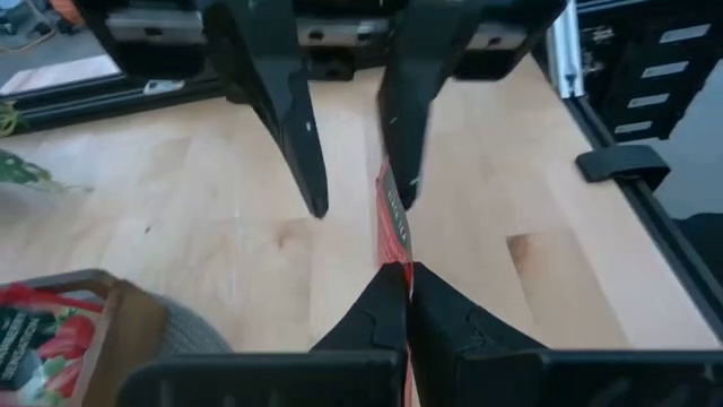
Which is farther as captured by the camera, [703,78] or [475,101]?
[703,78]

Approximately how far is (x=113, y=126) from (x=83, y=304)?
0.33 m

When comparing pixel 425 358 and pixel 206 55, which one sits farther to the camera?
pixel 206 55

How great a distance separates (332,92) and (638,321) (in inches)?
14.13

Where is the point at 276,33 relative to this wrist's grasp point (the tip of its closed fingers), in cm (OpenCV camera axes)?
(-4.1, -8.0, 1.8)

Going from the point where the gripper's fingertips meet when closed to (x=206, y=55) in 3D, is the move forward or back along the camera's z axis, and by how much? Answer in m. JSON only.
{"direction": "forward", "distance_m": 0.036}

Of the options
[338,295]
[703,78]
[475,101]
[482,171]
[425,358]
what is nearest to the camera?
[425,358]

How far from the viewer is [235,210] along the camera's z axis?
33.5 centimetres

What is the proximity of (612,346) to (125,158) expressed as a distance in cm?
48.7

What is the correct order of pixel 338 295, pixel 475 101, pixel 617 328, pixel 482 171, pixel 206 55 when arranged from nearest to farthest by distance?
1. pixel 206 55
2. pixel 617 328
3. pixel 338 295
4. pixel 482 171
5. pixel 475 101

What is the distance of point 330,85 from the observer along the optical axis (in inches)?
17.39

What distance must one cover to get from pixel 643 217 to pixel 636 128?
33.0 centimetres

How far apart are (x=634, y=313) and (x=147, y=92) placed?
1.793 feet

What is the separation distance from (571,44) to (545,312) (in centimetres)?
25.8

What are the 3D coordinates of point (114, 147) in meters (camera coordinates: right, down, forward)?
(-0.301, -0.073, 0.436)

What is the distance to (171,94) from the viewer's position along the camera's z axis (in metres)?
0.46

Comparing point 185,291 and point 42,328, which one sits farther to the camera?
point 185,291

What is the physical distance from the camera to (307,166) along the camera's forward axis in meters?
0.15

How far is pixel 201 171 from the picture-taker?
38.1cm

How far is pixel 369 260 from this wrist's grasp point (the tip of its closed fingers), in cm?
16.5

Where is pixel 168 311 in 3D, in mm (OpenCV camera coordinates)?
(-149, 79, 277)

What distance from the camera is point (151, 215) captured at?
13.80 inches

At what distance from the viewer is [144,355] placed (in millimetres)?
245

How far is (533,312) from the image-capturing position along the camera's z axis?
0.23 m

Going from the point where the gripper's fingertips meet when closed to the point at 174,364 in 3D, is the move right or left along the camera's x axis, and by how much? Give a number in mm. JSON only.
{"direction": "left", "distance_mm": 29}

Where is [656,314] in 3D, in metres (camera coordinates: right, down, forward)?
(0.171, 0.062, 0.212)

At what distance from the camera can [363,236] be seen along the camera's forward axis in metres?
0.29
